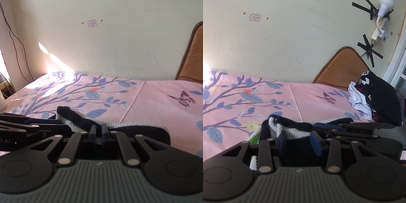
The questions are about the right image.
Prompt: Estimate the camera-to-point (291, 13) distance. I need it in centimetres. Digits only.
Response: 29.0

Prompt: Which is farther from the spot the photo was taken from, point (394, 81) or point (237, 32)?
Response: point (394, 81)

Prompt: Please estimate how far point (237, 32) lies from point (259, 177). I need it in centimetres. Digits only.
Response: 38.3

